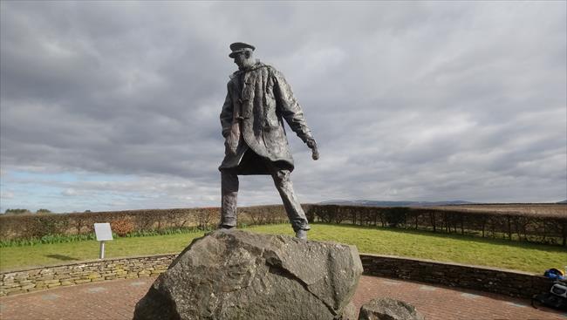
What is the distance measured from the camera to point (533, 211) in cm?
1658

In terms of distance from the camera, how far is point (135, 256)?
415 inches

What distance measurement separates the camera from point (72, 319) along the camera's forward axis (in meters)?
6.55

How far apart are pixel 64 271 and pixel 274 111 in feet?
23.4

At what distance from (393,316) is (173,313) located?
226cm

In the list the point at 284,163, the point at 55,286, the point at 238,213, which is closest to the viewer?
the point at 284,163

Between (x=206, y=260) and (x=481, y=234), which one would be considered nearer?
(x=206, y=260)

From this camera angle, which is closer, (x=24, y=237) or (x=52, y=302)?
(x=52, y=302)

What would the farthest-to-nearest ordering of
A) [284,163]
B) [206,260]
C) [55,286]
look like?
[55,286] > [284,163] > [206,260]

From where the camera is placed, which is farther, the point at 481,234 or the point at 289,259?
the point at 481,234

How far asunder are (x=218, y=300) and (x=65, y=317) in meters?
4.31

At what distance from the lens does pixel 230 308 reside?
12.8 feet

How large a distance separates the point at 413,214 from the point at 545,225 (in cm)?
606

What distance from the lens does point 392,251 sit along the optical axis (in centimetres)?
1253

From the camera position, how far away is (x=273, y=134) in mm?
5426

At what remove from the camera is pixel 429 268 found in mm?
9539

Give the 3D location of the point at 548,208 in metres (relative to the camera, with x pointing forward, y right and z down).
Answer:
(21.89, 14.82, 2.73)

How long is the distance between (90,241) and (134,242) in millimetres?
2342

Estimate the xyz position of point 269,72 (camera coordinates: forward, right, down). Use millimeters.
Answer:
(5672, -209, -1265)

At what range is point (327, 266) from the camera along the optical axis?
4.20 meters

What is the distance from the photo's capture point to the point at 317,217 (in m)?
25.7

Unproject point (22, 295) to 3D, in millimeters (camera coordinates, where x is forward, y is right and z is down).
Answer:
(8477, -5664, 2931)

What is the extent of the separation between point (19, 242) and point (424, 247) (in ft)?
52.4
